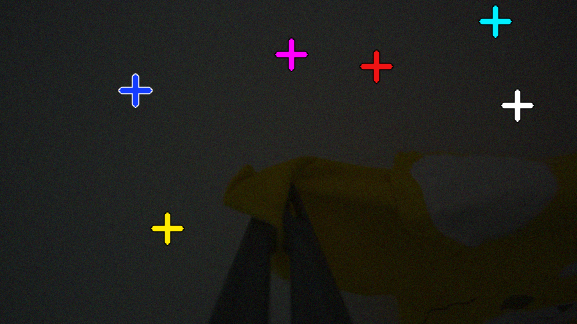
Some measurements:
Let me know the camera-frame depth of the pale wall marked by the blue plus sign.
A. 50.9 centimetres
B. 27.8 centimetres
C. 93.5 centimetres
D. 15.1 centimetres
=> B. 27.8 centimetres
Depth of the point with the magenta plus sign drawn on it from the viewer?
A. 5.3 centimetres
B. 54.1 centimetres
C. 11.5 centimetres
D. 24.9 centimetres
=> D. 24.9 centimetres
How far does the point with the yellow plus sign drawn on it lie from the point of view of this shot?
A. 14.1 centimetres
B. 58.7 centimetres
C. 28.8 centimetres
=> C. 28.8 centimetres
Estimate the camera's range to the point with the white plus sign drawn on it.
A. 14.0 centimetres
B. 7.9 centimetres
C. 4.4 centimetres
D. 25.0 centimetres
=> D. 25.0 centimetres
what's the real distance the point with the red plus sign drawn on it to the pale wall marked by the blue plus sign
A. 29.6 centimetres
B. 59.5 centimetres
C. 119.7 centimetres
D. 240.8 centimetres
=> A. 29.6 centimetres
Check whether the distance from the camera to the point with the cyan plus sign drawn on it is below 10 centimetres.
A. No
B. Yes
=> A. No
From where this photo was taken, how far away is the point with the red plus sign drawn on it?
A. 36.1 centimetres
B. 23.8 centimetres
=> B. 23.8 centimetres
